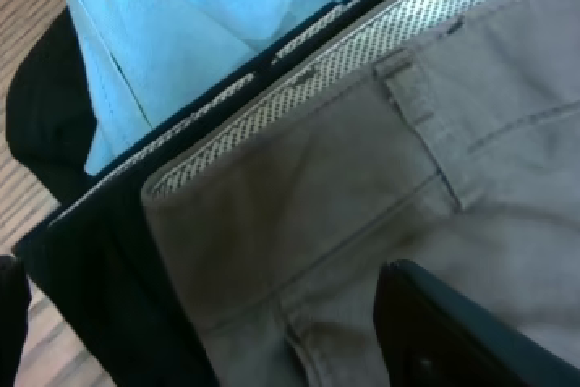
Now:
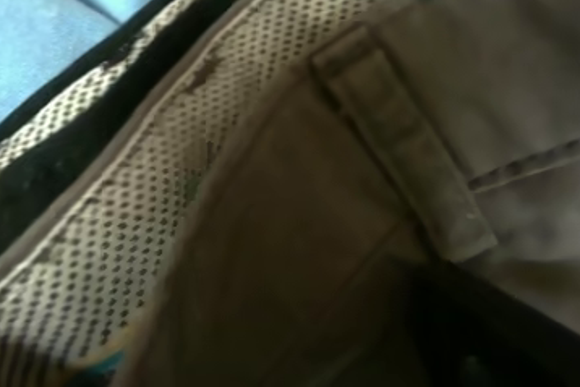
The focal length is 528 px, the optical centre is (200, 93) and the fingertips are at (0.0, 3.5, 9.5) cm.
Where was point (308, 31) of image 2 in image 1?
[372, 57]
